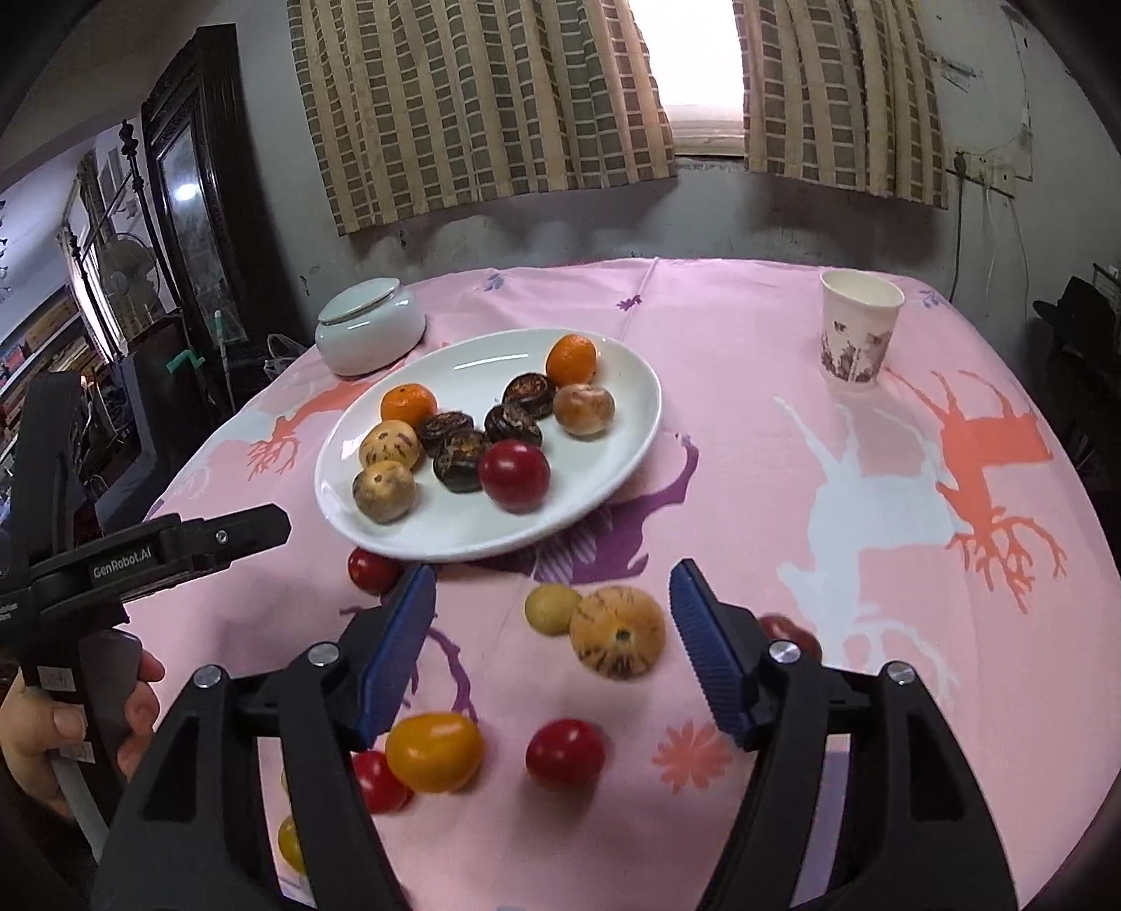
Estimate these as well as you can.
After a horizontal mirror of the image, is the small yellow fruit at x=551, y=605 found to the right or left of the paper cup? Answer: Right
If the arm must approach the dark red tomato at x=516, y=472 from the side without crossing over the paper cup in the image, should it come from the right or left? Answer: Left
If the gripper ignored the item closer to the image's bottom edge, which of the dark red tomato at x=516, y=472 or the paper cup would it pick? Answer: The paper cup
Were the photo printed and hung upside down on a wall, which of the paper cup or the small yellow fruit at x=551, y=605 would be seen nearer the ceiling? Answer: The small yellow fruit
